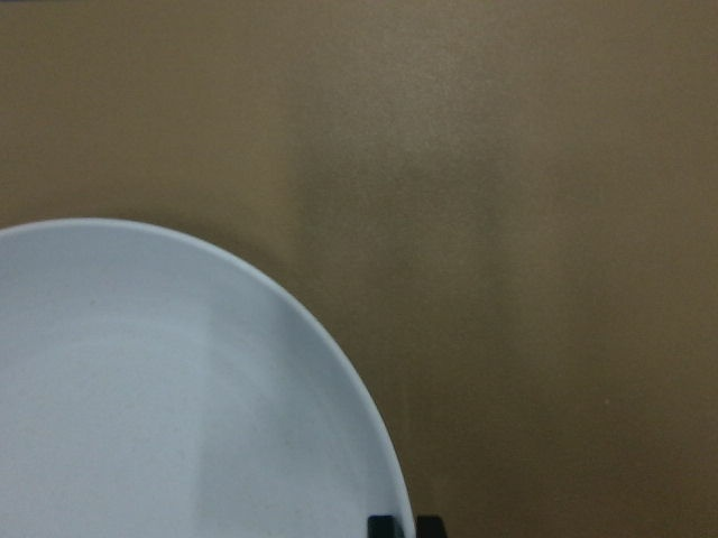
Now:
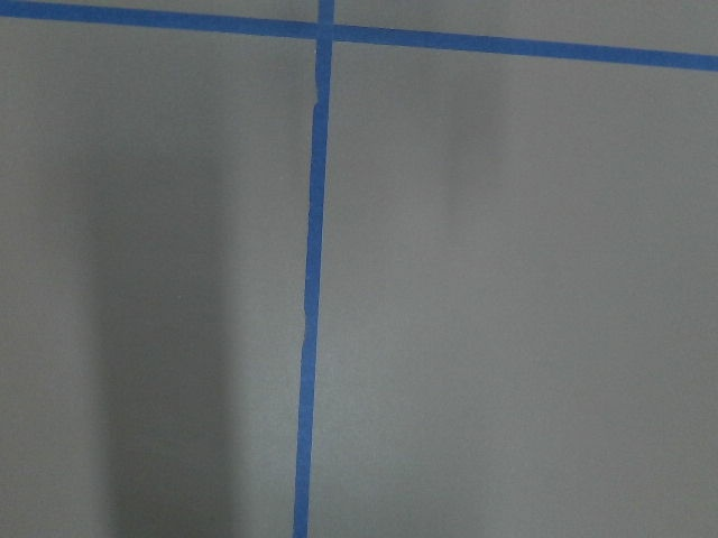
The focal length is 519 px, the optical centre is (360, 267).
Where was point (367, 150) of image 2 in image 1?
out of view
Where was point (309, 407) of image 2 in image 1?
out of view
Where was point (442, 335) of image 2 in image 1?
out of view
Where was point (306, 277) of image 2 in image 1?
out of view
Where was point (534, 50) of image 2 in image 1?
out of view
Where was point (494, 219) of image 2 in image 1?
out of view
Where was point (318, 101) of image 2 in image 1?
out of view
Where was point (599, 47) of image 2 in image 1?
out of view
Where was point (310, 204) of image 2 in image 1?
out of view
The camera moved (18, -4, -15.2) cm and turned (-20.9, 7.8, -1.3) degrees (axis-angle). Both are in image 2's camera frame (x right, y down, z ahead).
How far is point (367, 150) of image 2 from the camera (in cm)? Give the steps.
Same point in image 1: out of view, so can't triangulate
Depth by eye ≈ 34.0 cm
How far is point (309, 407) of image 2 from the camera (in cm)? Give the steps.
Same point in image 1: out of view, so can't triangulate
Depth by eye ≈ 35.9 cm
